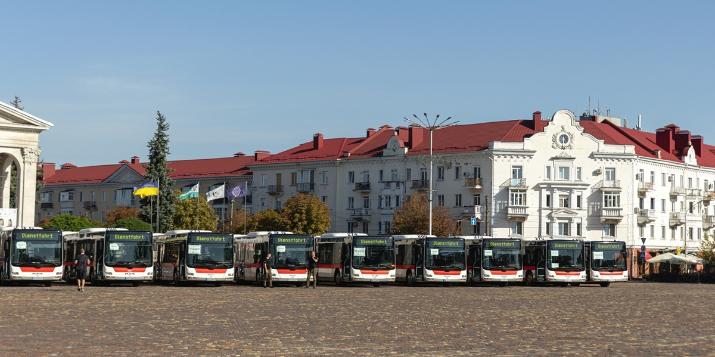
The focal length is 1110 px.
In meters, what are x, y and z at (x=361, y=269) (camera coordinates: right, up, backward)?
(0.17, -4.09, -50.22)

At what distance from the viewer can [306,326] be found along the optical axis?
72.6 ft

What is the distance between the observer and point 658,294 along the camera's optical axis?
4516 cm

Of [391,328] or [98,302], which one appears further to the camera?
[98,302]

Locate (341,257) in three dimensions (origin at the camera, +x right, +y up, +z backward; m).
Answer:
(-0.77, -3.67, -51.94)

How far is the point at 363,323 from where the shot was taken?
75.6 ft

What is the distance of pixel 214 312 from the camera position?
26422mm

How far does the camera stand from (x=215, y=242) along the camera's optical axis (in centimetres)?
4784

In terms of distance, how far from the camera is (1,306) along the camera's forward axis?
91.0 ft

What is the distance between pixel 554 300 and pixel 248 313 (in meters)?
14.0

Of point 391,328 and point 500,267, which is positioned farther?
point 500,267

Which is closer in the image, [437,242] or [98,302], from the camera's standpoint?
[98,302]

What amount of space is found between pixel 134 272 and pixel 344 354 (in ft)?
102

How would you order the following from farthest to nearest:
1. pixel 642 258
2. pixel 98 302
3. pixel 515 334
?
pixel 642 258 > pixel 98 302 > pixel 515 334

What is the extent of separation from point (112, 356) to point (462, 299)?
21.5 meters

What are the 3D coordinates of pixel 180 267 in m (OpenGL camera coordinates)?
(-7.71, -3.86, -48.41)

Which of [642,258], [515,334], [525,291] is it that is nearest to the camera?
[515,334]

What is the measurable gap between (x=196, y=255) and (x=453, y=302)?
665 inches

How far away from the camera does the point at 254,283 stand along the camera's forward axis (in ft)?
178

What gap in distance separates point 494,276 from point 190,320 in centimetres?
3167

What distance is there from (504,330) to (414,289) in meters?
24.5

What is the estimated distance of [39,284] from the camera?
4981 centimetres

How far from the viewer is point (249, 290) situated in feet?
142
